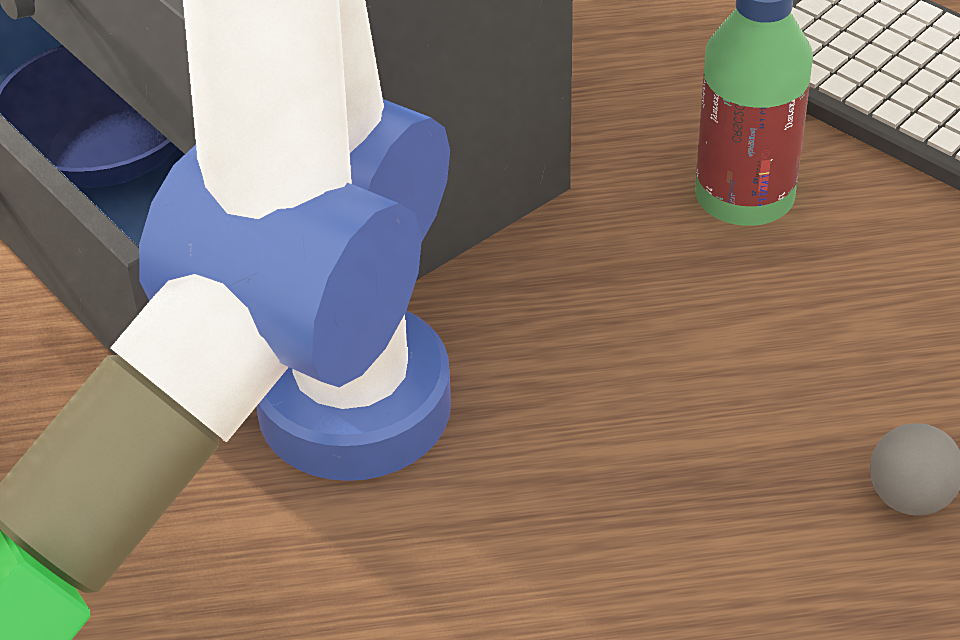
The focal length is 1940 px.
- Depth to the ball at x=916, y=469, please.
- Roughly 93cm from the viewpoint.
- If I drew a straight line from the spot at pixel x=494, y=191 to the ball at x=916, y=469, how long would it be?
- Around 29cm.
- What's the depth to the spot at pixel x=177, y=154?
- It's 114cm away.
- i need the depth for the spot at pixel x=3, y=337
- That's 106cm.
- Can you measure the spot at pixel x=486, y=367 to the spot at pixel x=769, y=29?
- I get 23cm.
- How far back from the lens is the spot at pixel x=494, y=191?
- 108cm from the camera.
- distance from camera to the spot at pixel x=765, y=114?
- Depth: 105cm.
